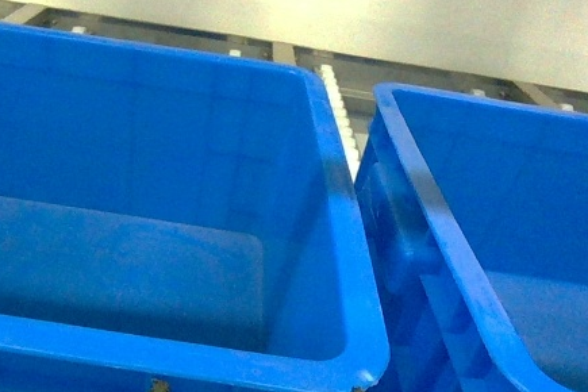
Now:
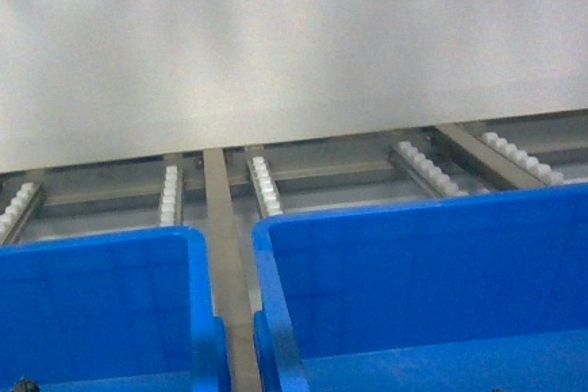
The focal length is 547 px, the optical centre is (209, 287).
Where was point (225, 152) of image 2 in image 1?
[294, 49]
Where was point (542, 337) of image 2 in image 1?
out of view
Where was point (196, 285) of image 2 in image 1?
[320, 119]
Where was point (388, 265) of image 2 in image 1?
[493, 171]
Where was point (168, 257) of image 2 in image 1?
[273, 97]
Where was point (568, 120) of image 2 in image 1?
out of view
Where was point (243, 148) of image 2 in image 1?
[313, 51]
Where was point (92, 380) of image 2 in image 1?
[144, 218]
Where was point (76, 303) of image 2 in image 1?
[158, 124]
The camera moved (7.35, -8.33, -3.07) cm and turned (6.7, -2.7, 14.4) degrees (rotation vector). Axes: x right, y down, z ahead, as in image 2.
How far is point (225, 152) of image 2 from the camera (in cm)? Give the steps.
Same point in image 1: (294, 49)
Lens distortion: small
Corrected for the turn = (294, 49) rotated by (-6.7, 2.7, -14.4) degrees = (264, 104)
Shift in y = 104 - 152 = -48 px
Pixels from centre = 104 - 287 = -183 px
Depth = (focal length * move down - pixels from centre * move ahead) / shift = (547 * (-8.33) - (-183) * (-3.07)) / (-48) = (-4556.51 - 561.81) / (-48) = -5118.32 / (-48) = 106.6 cm
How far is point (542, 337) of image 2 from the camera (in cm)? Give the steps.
Same point in image 1: out of view, so can't triangulate
Depth by eye: about 53.6 cm
